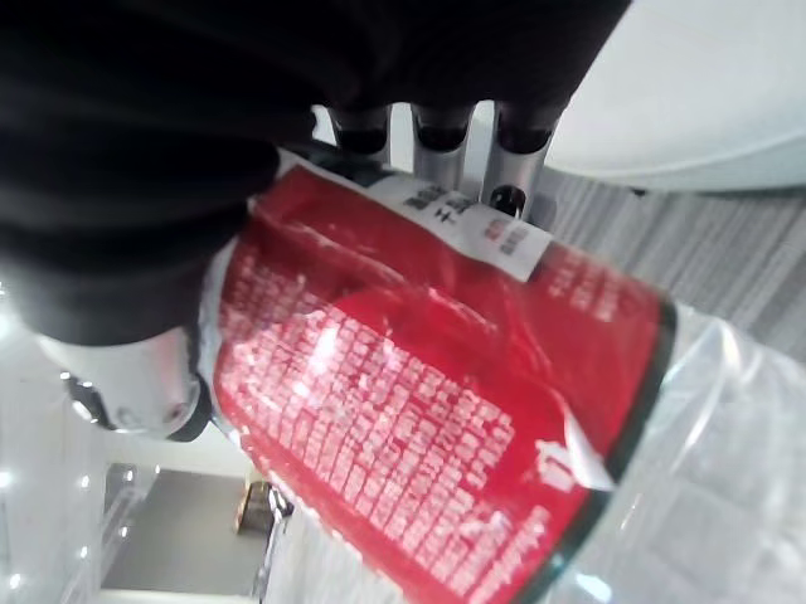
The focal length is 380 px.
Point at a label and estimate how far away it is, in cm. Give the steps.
Position in the image: (446, 395)
Edges: (222, 289), (613, 484)
Size in pixels = √((613 - 222)² + (484 - 289)²) = 437 px
True size ≈ 7.4 cm
Depth = focal length · true size / size in pixels = 380 · 7.4 / 437 = 6.4 cm
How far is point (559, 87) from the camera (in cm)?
6.7
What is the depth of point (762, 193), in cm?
61.7
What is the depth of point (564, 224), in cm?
110.1
